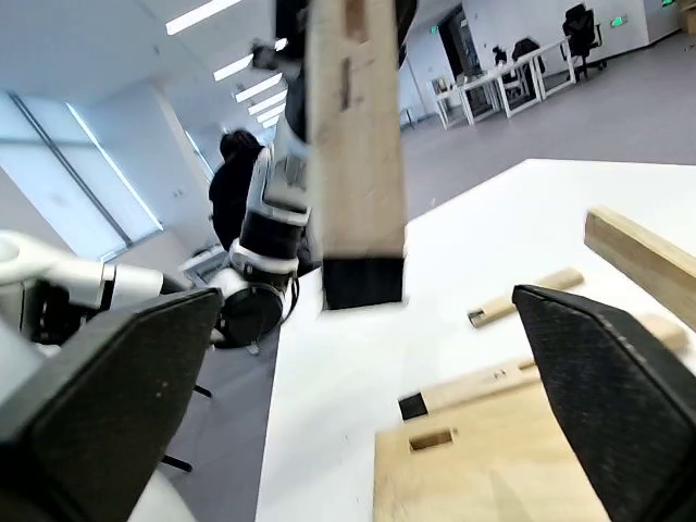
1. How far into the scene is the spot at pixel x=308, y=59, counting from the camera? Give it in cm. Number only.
16.7
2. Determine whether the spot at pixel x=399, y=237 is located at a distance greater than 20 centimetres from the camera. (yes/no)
No
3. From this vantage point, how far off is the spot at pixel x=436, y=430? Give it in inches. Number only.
10.6
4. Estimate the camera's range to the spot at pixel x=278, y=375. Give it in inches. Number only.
20.3
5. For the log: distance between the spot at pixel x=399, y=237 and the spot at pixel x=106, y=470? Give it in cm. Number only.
14.0
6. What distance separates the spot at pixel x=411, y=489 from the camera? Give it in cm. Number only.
23.8
